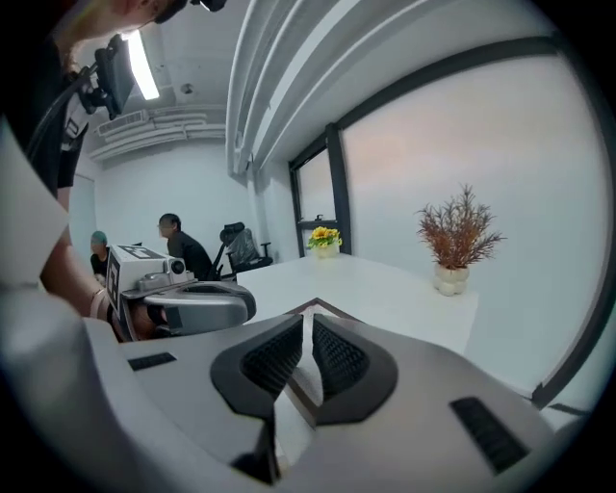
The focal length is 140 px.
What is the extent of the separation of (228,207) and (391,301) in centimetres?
289.1

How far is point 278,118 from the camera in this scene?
3.906 ft

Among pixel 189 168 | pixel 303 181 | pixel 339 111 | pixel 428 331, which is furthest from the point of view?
pixel 189 168

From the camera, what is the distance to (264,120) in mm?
1339

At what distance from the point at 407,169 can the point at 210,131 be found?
298.0cm

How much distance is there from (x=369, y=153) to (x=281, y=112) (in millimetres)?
931

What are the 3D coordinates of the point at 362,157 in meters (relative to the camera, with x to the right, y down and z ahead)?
(0.420, -0.678, 0.988)

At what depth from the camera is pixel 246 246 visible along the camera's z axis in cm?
233.3

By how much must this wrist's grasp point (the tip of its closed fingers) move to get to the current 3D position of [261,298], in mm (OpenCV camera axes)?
(-150, 125, 356)

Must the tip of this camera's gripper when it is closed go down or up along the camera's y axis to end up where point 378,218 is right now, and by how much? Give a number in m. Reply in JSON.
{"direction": "up", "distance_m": 0.252}

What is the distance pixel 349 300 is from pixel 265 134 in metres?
1.898

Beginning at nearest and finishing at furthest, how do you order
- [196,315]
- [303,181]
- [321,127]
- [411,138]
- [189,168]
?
[196,315] → [411,138] → [321,127] → [303,181] → [189,168]

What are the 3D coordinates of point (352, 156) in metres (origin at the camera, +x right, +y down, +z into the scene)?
(0.368, -0.730, 1.064)

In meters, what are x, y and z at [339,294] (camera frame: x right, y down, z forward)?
(0.098, 0.154, 0.439)

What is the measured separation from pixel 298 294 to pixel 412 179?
0.890 meters

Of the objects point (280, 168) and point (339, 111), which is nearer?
point (339, 111)

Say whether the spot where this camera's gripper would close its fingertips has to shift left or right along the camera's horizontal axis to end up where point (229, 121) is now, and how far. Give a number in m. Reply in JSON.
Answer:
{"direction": "left", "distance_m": 0.742}

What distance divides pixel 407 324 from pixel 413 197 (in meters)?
0.778

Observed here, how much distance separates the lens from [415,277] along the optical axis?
45.0 centimetres

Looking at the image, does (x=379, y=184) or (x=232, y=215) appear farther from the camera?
(x=232, y=215)

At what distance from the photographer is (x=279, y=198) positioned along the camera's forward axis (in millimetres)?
1946

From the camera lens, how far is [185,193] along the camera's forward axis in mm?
2110

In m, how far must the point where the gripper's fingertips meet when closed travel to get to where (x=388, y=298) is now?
0.367

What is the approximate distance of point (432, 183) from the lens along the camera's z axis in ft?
2.026

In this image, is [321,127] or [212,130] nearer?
[321,127]

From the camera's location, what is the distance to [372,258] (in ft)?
3.688

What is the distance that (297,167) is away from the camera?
1.779 metres
